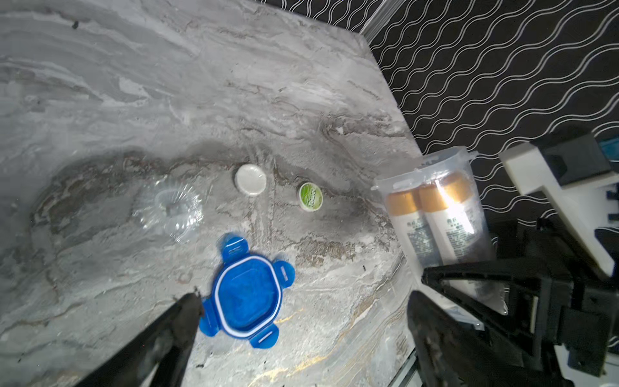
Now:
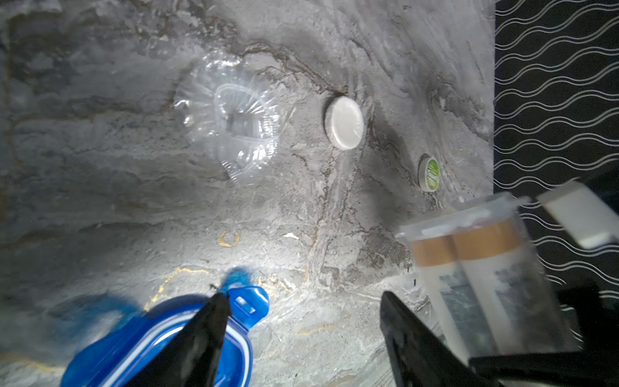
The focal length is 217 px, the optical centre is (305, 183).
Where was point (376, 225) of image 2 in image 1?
[305, 236]
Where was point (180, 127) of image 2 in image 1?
[139, 225]
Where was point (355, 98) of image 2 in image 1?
[257, 160]
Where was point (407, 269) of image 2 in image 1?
[351, 259]
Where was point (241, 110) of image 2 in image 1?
[173, 202]
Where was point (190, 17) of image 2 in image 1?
[133, 167]
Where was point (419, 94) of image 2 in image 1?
[315, 134]
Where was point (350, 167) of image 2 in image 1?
[268, 204]
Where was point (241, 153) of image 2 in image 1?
[177, 225]
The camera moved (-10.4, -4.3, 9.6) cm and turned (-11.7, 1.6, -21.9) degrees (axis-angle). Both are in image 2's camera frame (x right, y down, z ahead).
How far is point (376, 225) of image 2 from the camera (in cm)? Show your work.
In image 1: (305, 236)
Lens distortion: small
With the camera's turn undone = (305, 236) rotated by (11.7, -1.6, 21.9) degrees = (288, 187)
Disparity in x = 288 - 376 = -88 px
Pixels from centre = 288 - 305 = -17 px
Depth = (focal length * move right - pixels from centre * move ahead) / disparity = (217 * (-10.4) - (-17) * 9.6) / (-88) = (-2256.8 - (-163.2)) / (-88) = -2093.6 / (-88) = 23.8 cm
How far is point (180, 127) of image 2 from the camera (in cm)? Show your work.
In image 1: (139, 225)
Lens distortion: small
With the camera's turn undone = (139, 225) rotated by (11.7, -1.6, 21.9) degrees = (132, 114)
Disparity in x = 132 - 180 = -48 px
Pixels from centre = 132 - 305 = -173 px
Depth = (focal length * move right - pixels from centre * move ahead) / disparity = (217 * (-10.4) - (-173) * 9.6) / (-48) = (-2256.8 - (-1660.8)) / (-48) = -596 / (-48) = 12.4 cm
